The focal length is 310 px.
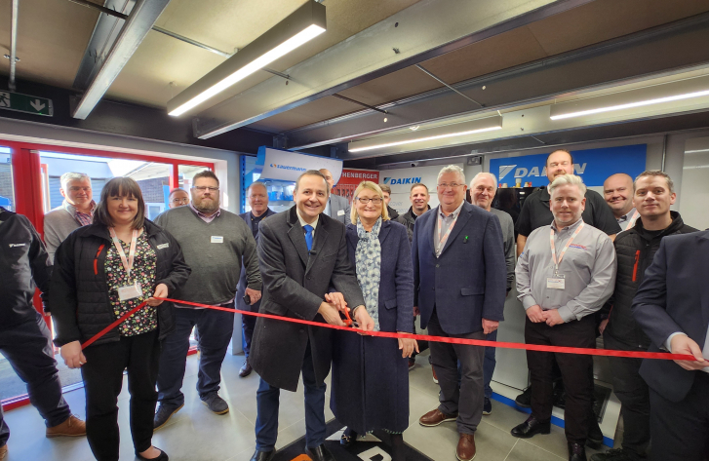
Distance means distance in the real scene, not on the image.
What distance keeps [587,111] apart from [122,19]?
4.79m

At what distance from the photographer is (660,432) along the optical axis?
55.0 inches

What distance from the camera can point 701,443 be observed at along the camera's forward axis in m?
1.30

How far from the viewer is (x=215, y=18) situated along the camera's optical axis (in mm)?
2299

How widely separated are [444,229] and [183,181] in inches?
173

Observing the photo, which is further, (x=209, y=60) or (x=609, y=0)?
(x=209, y=60)

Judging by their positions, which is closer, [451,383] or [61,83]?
[451,383]

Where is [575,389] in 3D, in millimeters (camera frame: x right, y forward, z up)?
(1549, 2083, -1111)

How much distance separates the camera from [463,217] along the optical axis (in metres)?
2.27

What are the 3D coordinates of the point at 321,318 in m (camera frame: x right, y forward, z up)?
(-0.21, 2.05, -0.59)

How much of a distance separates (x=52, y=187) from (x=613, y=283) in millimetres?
5709

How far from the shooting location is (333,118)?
4708mm

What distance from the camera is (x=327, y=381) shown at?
327 centimetres

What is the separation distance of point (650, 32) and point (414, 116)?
235 cm

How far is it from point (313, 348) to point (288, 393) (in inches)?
64.8

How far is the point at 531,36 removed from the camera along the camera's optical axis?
2502 millimetres

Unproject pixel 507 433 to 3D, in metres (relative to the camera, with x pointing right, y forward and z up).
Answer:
(1.26, 2.46, -1.67)

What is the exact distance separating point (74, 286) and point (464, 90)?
12.6 ft

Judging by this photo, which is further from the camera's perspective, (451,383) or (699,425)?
(451,383)

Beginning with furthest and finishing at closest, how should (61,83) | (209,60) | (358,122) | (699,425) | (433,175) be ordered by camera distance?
(433,175), (358,122), (61,83), (209,60), (699,425)

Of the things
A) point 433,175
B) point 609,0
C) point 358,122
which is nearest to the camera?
point 609,0

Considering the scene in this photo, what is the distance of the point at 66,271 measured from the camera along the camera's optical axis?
1.80m

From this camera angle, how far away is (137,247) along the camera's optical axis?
6.49 feet
